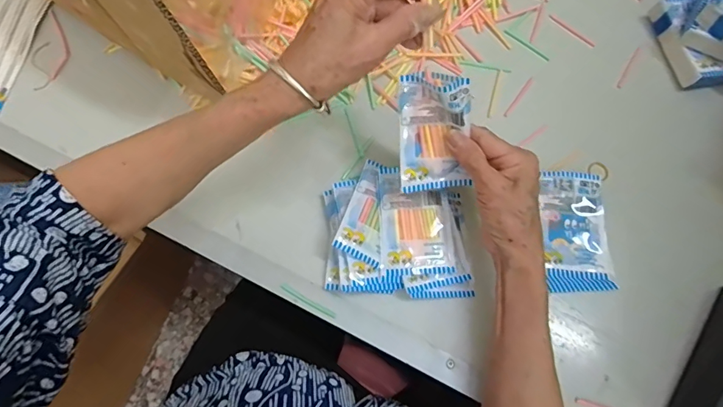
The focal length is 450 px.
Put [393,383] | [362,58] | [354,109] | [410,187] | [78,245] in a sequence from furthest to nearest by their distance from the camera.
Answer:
[393,383] → [354,109] → [410,187] → [78,245] → [362,58]

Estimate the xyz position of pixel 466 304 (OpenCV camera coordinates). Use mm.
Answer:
(99, 94, 423)

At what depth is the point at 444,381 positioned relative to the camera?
40.5 centimetres

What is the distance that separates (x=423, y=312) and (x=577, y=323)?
0.467 feet

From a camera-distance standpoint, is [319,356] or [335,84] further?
[319,356]

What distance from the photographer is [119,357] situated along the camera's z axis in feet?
3.623

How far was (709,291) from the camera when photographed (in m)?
0.413

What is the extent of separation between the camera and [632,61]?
0.497 meters

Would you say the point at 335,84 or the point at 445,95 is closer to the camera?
the point at 335,84

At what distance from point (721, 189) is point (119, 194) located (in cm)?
55.1

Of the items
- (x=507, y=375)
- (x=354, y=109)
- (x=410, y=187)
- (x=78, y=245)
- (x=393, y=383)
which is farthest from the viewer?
(x=393, y=383)

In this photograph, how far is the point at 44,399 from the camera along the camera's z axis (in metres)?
0.301

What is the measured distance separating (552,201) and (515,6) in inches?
9.91

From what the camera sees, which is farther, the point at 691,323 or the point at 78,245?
the point at 691,323

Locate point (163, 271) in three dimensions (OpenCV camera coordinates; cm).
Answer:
(-49.2, 16.7, 114.4)

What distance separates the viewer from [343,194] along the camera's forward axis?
17.18 inches

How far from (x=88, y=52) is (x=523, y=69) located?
1.691 ft

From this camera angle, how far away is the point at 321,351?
24.28 inches

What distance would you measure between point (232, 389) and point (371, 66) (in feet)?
1.138

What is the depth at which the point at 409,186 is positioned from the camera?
1.297 ft

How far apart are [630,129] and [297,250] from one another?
0.392m

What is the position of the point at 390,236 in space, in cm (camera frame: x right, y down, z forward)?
(2.7, 3.0, 42.0)

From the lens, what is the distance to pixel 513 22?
1.707ft
